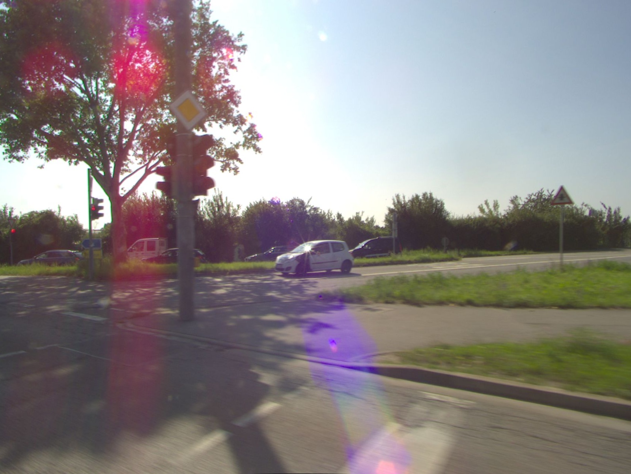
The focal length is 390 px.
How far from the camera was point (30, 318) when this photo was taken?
25.0 ft

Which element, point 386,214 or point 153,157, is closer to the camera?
point 153,157

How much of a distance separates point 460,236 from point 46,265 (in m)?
38.1

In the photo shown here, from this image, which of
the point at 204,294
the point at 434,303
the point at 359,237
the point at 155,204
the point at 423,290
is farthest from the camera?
the point at 359,237

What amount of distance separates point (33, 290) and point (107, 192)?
859 cm

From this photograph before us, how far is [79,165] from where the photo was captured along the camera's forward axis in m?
23.5

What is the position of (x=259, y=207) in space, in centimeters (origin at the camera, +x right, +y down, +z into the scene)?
(-525, -259, 3583)

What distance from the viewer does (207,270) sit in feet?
55.9

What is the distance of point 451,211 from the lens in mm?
43670

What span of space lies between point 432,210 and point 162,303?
38.4m

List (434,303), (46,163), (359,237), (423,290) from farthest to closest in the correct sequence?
(359,237) > (46,163) > (423,290) > (434,303)

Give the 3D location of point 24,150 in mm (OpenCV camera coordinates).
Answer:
(-16703, -4778, 21615)

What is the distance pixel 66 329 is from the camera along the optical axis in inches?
266

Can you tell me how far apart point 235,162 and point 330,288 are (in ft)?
44.5

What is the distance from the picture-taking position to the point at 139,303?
376 inches

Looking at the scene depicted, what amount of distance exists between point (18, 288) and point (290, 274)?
988 centimetres

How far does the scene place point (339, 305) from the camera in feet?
30.8

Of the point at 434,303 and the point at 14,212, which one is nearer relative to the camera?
the point at 434,303

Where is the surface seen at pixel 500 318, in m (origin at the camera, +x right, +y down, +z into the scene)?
(3.70, 1.56, 7.89)

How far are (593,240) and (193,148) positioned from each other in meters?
50.2

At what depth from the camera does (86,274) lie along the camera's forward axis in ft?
52.7

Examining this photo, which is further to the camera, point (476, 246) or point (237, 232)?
point (476, 246)

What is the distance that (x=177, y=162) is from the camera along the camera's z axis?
775 centimetres
